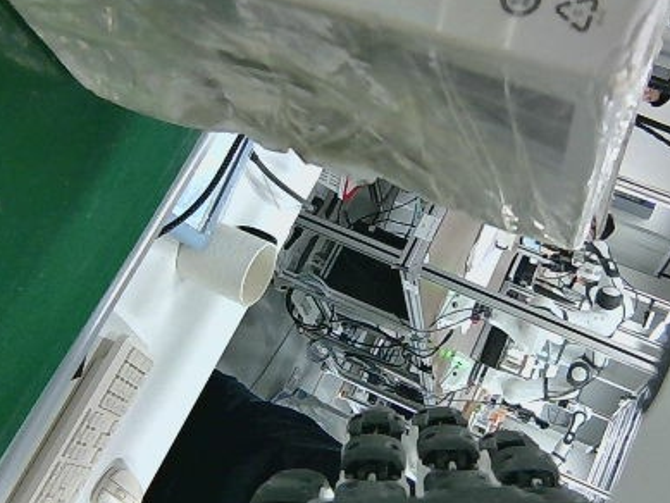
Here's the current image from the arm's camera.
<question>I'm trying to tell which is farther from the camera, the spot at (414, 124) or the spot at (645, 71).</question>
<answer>The spot at (414, 124).</answer>
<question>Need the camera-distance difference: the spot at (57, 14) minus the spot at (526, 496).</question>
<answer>0.105 m.</answer>
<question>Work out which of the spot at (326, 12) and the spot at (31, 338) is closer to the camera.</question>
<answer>The spot at (326, 12).</answer>
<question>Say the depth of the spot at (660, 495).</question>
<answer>0.083 m.</answer>
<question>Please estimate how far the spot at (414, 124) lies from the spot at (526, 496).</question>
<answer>0.095 m.</answer>
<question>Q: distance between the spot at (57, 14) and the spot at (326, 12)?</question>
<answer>0.092 m.</answer>
